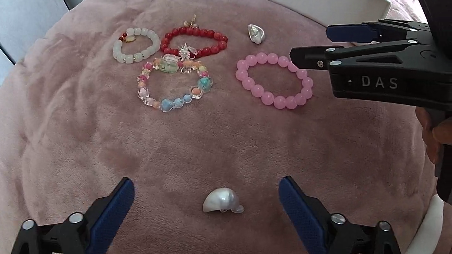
width across the silver shell earring @ (222,201) (inches) = 0.9
camera-to-pink blanket @ (84,148) distance (inches) = 5.8
the silver shell earring @ (222,201) z-depth (inches) = 4.7
